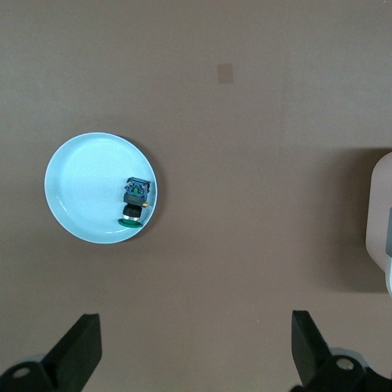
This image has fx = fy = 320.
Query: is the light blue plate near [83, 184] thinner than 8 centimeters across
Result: no
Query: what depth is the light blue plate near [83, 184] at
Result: about 54.3 centimeters
